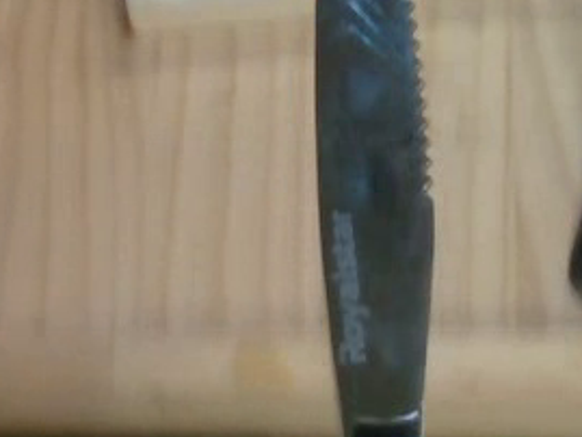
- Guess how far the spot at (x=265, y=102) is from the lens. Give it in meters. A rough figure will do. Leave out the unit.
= 0.47
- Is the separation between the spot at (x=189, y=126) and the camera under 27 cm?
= No
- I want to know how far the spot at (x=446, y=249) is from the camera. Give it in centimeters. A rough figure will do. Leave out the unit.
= 44
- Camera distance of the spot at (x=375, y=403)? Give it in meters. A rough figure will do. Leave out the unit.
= 0.17
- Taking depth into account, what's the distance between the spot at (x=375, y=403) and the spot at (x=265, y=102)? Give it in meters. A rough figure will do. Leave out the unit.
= 0.31
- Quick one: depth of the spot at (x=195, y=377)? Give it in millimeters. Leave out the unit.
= 337
